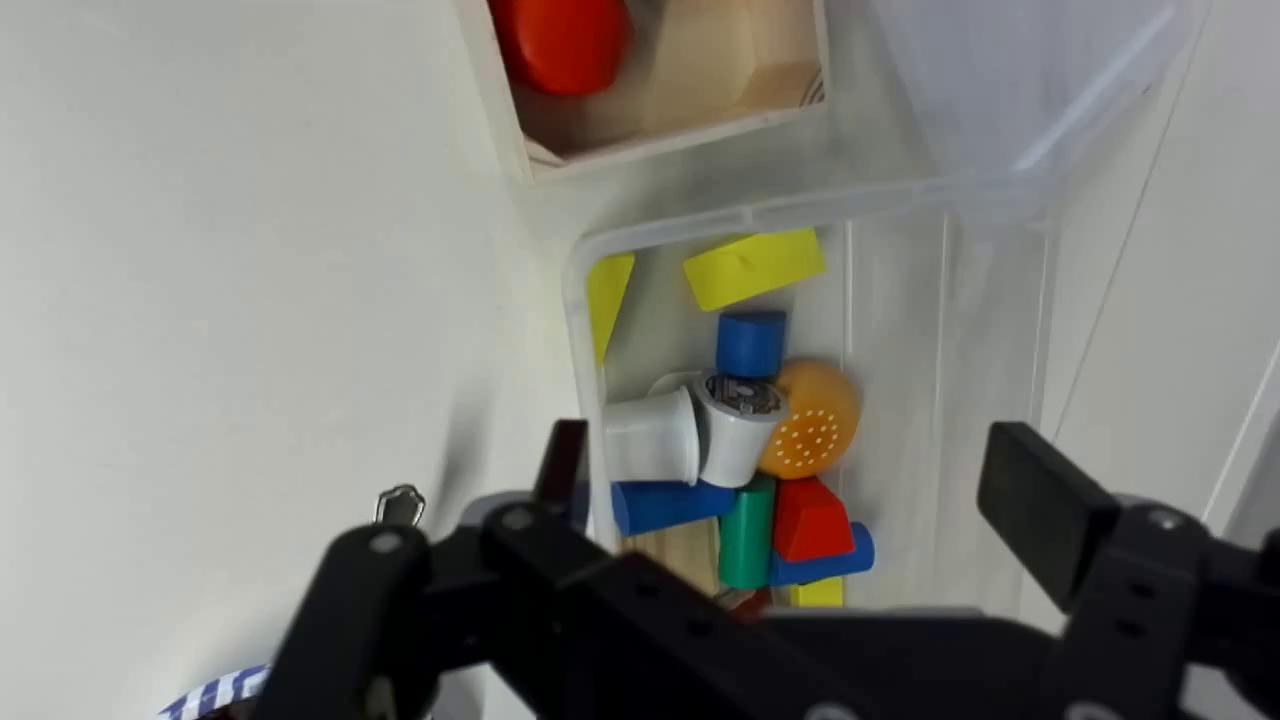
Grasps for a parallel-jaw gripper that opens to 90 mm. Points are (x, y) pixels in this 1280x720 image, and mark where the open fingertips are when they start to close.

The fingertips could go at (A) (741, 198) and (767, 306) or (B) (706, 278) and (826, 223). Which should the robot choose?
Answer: A

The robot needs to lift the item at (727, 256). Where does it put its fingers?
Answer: [[747, 200], [755, 307]]

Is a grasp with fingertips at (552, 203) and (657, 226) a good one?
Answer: No

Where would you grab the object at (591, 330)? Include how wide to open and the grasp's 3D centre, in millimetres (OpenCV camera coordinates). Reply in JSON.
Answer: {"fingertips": [[543, 312], [618, 324]], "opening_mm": 38, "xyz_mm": [-31, -22, 353]}

